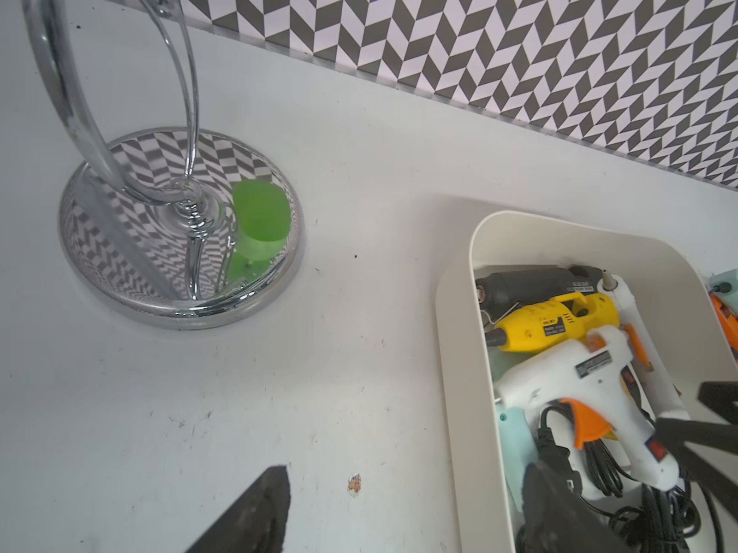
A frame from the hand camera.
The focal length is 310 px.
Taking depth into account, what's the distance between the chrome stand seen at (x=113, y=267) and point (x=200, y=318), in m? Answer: 0.071 metres
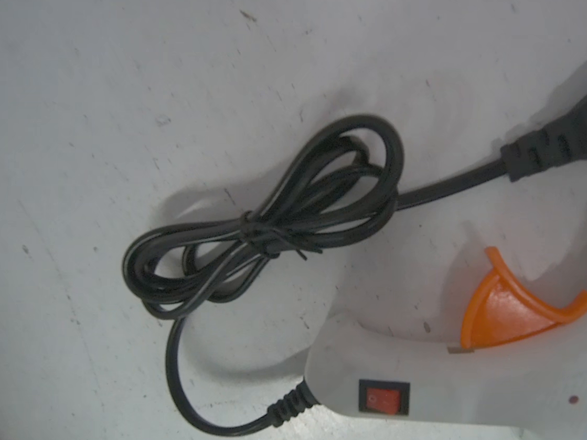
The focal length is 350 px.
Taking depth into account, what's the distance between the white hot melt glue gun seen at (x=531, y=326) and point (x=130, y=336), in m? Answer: 0.140 metres
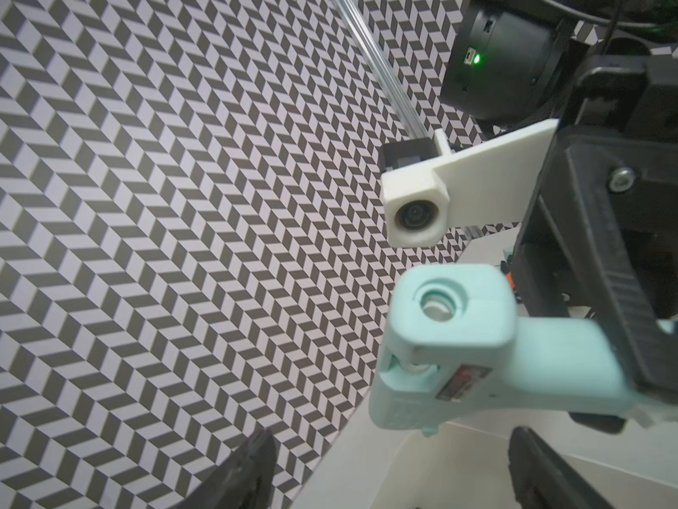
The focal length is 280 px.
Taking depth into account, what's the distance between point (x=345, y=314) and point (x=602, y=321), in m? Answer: 0.525 metres
